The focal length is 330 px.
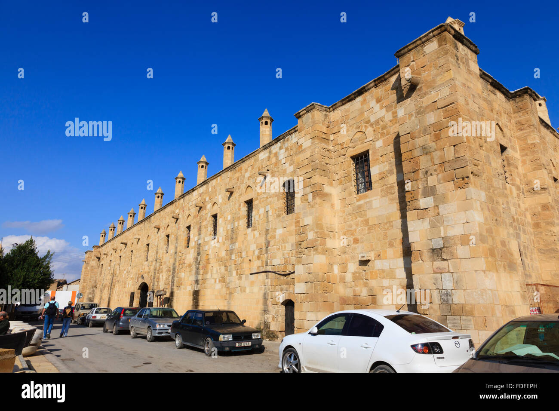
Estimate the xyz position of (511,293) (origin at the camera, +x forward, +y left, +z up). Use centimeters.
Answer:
(810, -571, -216)

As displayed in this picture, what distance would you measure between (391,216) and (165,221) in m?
20.7

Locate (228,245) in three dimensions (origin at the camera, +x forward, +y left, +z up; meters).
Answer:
(17.58, 2.72, -2.12)

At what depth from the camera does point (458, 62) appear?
356 inches

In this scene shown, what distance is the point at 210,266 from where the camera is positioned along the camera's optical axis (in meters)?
18.8

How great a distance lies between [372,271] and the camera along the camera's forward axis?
10352 millimetres

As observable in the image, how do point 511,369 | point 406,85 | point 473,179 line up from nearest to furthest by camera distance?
point 511,369 < point 473,179 < point 406,85

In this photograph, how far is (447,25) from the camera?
29.3 feet

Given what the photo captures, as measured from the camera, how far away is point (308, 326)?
10.9 metres

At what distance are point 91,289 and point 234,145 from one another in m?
40.1

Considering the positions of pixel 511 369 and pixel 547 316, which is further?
pixel 547 316

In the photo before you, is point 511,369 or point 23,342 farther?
point 23,342

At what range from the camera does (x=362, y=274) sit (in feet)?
34.9

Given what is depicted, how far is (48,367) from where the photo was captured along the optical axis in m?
8.07

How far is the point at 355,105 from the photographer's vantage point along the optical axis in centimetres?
1208

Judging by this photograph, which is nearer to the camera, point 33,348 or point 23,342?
point 23,342

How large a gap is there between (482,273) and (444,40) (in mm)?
6182

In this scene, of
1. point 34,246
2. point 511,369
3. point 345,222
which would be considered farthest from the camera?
point 34,246

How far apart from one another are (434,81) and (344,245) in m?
5.74

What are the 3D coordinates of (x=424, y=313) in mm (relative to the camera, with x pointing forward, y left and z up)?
(8117, -3579, -2667)

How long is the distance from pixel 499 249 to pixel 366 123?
5.70 metres

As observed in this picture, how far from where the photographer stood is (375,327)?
536 centimetres

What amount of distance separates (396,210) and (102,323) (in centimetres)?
2317
